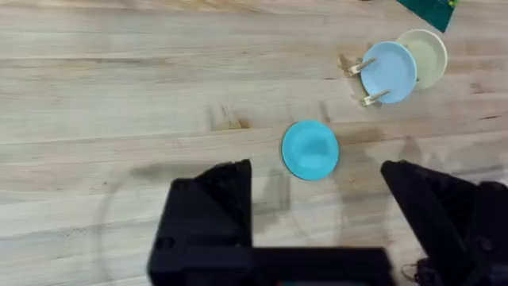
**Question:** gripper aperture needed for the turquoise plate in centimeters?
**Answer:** Roughly 6.8cm.

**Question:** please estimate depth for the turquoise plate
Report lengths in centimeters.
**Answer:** Roughly 32.7cm.

